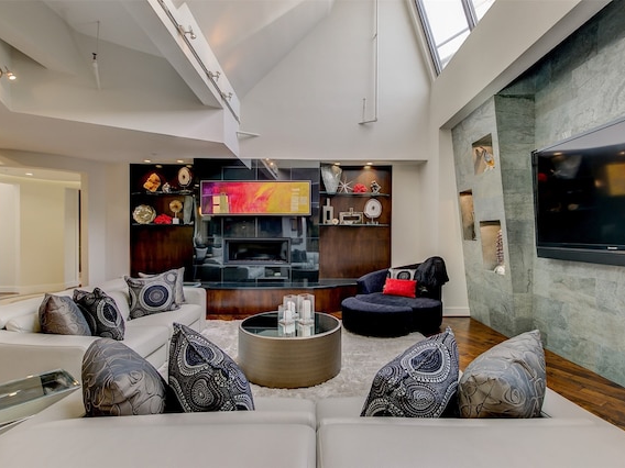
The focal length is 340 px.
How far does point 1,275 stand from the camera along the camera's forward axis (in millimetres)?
6793

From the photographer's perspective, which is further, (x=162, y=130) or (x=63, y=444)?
(x=162, y=130)

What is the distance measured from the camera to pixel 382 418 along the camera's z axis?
1169 mm

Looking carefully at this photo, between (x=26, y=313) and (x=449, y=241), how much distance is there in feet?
16.1

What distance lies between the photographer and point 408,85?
18.3ft

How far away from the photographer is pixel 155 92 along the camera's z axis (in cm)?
397

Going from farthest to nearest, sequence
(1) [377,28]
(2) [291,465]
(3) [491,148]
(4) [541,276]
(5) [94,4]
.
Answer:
(1) [377,28] > (3) [491,148] > (4) [541,276] > (5) [94,4] > (2) [291,465]

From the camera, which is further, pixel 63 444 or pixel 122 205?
pixel 122 205

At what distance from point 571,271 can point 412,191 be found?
3187 mm

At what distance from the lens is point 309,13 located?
5.06m

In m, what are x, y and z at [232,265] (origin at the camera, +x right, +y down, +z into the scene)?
(-1.35, 0.53, 5.82)

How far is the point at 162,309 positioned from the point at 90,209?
354 cm

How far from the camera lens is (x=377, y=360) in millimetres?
3224

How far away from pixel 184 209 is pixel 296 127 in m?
2.56

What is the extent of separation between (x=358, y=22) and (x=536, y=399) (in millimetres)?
5914

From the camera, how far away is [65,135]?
166 inches

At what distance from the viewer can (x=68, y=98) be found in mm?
3525

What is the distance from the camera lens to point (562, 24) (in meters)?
2.65

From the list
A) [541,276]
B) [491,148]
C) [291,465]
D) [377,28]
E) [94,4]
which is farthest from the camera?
[377,28]

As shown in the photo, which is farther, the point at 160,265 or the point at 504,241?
the point at 160,265

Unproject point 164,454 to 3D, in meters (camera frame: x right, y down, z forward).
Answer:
(-0.40, 0.59, 0.92)

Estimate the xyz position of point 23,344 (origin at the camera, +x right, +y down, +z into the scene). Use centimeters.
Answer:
(-181, 69, 212)

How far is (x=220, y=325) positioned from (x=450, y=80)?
4.48 m
